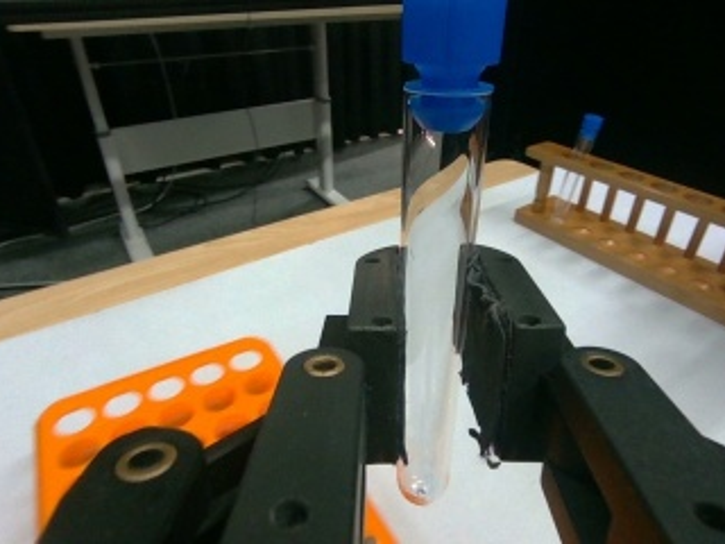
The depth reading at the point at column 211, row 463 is 2.6 inches.
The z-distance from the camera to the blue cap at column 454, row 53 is 2.6 inches.
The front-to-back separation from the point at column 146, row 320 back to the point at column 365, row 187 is 68.8 inches.
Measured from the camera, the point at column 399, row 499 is 10.5 inches away.
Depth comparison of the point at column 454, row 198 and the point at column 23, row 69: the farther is the point at column 23, row 69.
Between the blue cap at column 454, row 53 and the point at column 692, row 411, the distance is 13.6 inches.
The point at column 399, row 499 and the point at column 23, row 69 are 80.5 inches apart.
